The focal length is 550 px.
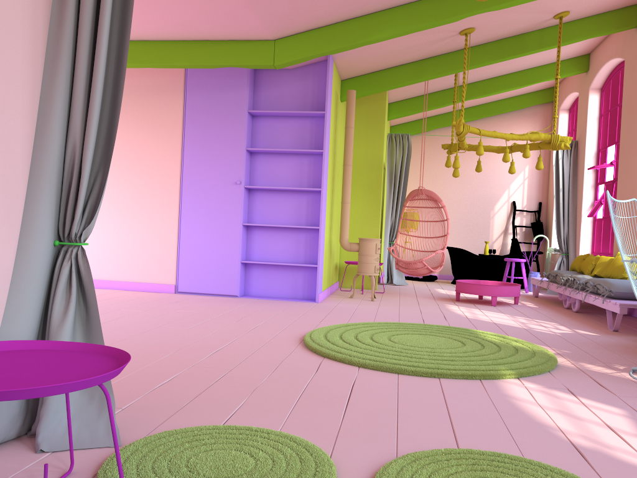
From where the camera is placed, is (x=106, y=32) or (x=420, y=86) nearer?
(x=106, y=32)

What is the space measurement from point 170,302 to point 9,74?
4.31 meters

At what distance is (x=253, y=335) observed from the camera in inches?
176

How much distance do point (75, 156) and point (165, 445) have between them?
1.22m

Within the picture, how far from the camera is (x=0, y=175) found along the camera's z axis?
6.73 feet

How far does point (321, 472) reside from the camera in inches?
74.4

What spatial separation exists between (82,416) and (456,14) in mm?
5251

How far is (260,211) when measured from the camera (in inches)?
280

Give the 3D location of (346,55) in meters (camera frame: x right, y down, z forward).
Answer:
(0.35, -2.39, 6.94)

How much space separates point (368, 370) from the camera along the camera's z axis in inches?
138

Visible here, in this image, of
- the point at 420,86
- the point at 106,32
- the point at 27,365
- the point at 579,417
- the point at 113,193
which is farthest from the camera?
the point at 420,86

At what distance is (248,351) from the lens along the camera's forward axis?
386 centimetres

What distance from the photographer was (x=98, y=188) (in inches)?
93.1

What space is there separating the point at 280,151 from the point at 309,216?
2.92 feet

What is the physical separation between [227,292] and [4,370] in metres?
5.41

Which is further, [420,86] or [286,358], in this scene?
[420,86]

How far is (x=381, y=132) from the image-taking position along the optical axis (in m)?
8.82

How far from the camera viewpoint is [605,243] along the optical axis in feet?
28.8

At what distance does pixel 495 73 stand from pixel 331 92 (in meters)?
3.79

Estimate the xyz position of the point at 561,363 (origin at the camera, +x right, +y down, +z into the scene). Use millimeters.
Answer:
(1755, 855, 3986)

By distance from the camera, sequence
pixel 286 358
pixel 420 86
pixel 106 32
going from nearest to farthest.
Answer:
pixel 106 32 → pixel 286 358 → pixel 420 86

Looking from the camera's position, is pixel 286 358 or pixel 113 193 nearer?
pixel 286 358

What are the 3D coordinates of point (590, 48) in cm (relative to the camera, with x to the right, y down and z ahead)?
(444, -322, 901)
